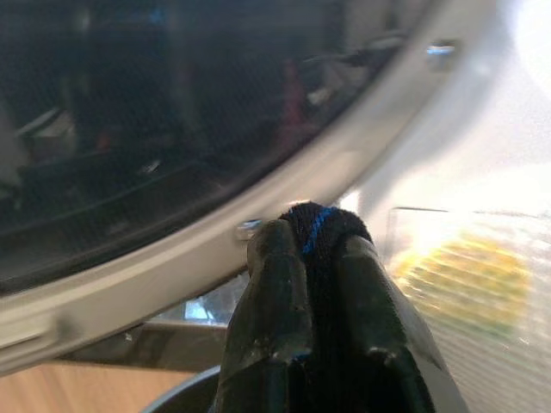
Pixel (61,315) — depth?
107 mm

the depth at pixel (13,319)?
102 mm

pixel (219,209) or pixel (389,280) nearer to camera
pixel (389,280)

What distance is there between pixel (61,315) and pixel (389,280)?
98 mm

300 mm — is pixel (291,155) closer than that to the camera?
yes

